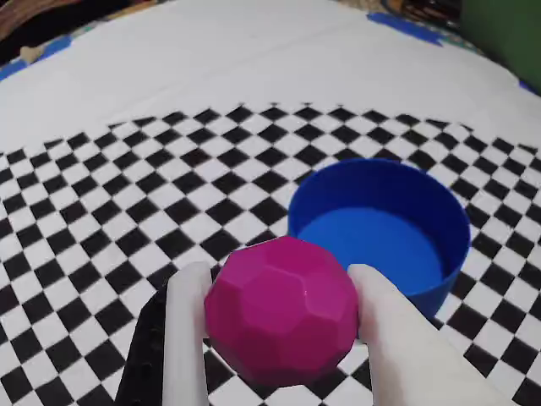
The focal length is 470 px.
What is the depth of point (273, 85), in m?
0.42
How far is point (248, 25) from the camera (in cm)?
52.9
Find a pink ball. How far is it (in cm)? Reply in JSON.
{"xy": [281, 302], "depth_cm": 9.8}
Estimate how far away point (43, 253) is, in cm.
25.9
